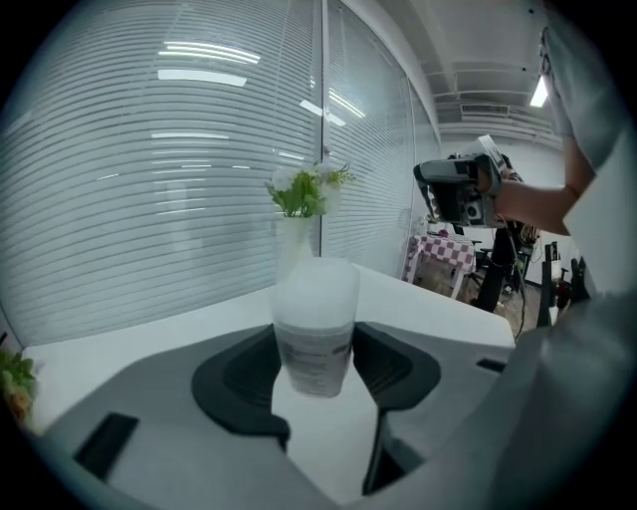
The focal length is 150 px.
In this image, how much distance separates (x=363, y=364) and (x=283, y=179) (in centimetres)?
27.3

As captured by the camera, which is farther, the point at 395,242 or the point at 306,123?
the point at 395,242

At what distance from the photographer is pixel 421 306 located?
349mm

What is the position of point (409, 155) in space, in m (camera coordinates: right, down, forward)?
(0.772, -0.827, 1.026)

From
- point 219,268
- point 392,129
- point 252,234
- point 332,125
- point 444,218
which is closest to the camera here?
point 444,218

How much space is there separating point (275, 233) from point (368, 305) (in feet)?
1.07

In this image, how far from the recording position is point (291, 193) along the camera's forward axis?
0.26 meters

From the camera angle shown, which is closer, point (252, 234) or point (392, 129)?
point (252, 234)

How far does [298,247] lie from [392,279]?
378 millimetres

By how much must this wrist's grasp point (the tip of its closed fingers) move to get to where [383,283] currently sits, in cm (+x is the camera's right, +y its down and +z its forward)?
(20.9, 4.7, 36.2)

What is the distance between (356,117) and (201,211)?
2.363 ft

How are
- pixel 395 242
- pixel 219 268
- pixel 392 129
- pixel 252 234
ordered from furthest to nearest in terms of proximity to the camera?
pixel 395 242
pixel 392 129
pixel 252 234
pixel 219 268

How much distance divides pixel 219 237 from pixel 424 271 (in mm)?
3065

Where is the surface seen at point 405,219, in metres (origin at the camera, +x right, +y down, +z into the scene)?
(0.770, -0.299, 1.203)

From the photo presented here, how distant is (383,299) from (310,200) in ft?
1.06

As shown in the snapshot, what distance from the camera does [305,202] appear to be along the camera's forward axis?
26.4 centimetres

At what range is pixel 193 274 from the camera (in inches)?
11.60

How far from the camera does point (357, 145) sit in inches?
22.50

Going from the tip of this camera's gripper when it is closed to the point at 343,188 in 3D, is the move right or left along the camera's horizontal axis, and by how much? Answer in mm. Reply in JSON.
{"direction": "right", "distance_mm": 95}

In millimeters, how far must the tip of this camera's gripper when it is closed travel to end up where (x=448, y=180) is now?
237

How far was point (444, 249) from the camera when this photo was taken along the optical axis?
1.27 m

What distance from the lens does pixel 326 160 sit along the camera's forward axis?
1.528ft

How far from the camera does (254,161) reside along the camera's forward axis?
331 mm

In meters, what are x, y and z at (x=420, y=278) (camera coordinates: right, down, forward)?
(1.699, 0.417, 2.204)

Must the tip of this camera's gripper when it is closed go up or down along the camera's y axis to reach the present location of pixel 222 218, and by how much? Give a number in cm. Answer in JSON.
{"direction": "up", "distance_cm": 13.8}

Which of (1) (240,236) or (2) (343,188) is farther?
(2) (343,188)

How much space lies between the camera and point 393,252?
1.16 metres
